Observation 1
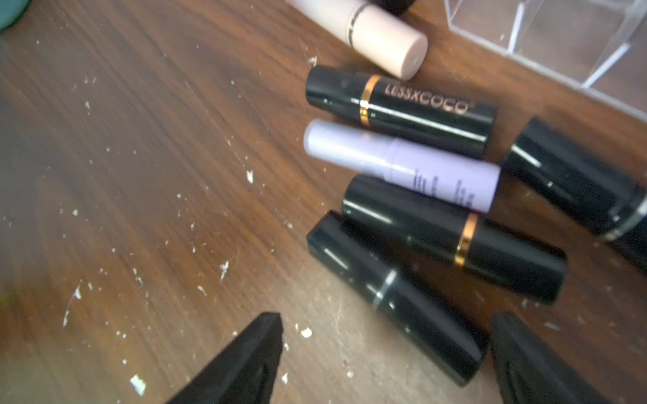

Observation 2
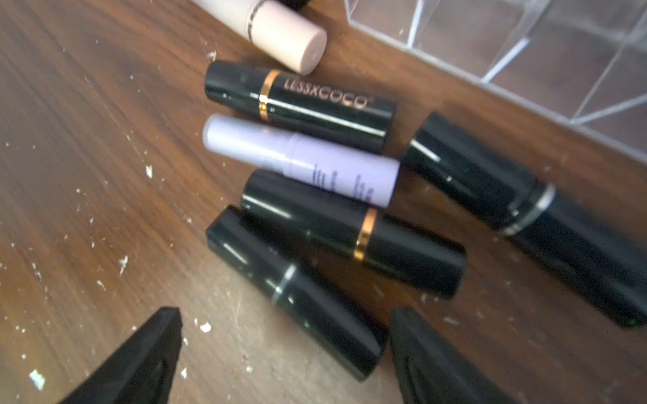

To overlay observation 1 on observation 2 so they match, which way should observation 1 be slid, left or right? left
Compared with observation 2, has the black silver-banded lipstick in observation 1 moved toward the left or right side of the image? right
